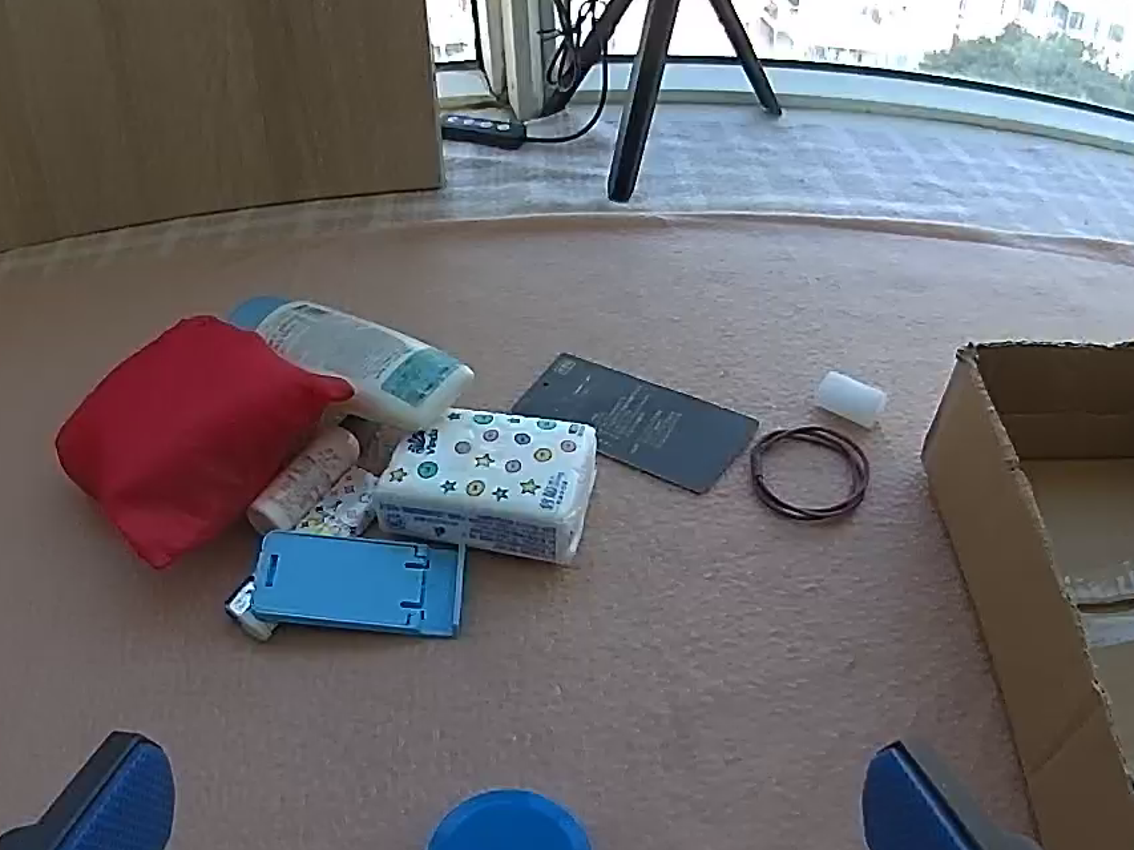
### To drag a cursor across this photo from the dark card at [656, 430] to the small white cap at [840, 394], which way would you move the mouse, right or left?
Right.

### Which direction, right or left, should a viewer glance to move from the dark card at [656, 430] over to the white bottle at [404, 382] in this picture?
Left.

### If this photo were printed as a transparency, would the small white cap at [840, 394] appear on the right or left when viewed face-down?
Left.

